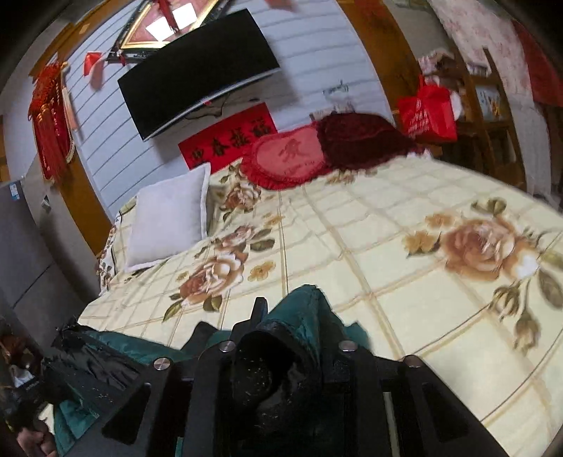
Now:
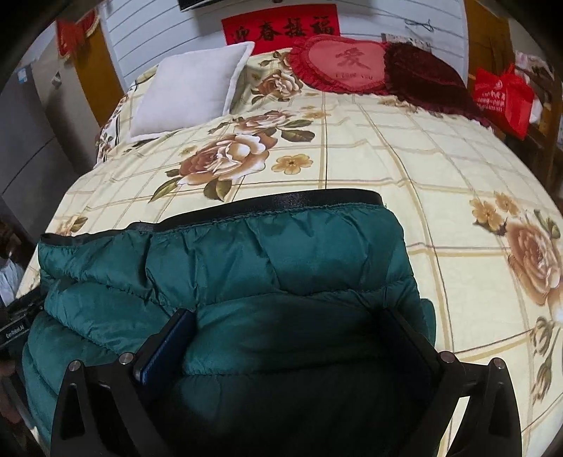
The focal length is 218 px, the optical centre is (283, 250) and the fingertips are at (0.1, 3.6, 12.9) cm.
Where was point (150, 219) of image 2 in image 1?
[167, 335]
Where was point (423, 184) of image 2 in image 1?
[359, 247]
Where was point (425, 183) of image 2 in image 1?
[361, 246]
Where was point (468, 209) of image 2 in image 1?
[401, 248]
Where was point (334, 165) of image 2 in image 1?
[291, 262]
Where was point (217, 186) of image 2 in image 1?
[212, 302]
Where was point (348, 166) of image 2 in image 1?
[301, 258]
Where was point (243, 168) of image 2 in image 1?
[227, 283]
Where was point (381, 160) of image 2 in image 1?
[324, 244]
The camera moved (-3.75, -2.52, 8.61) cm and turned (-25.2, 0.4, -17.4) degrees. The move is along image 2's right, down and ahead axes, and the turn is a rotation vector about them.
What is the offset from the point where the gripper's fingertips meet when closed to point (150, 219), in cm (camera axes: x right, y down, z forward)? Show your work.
In image 1: (167, 335)
Lens distortion: too large to triangulate
Estimated depth: about 26.9 cm
Right of the camera: about -19.0 cm
Down from the camera: about -4.4 cm
From the fingertips = (right, down, depth) - fingertips = (-19.0, -4.4, 26.9) - (0.1, 3.6, 12.9) = (-19.1, -8.0, 14.0) cm
Would closing now pinch that exact spot? no
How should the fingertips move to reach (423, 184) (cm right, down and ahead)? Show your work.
In image 1: (359, 247)
Lens distortion: too large to triangulate
Estimated depth: about 21.9 cm
Right of the camera: about 17.2 cm
Down from the camera: about -8.1 cm
From the fingertips = (right, down, depth) - fingertips = (17.2, -8.1, 21.9) - (0.1, 3.6, 12.9) = (17.1, -11.7, 9.0) cm
Would closing now pinch that exact spot? no
